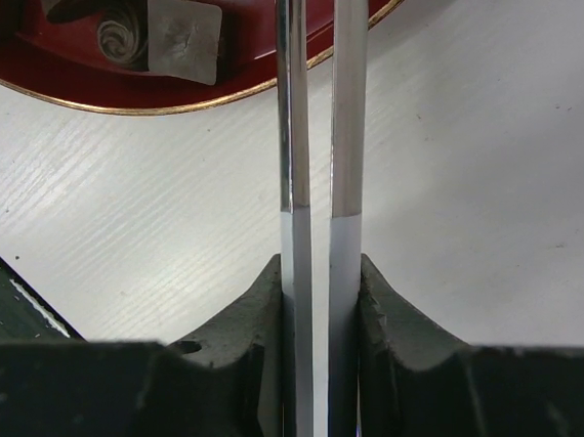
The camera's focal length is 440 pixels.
Input: To bring the red plate @ (46, 62) to the middle of the view, should the image content be dragged right or left?
Output: Right.
Input: Is the red plate @ (46, 62)'s pixel x-coordinate greater than half the image width?
Output: No.
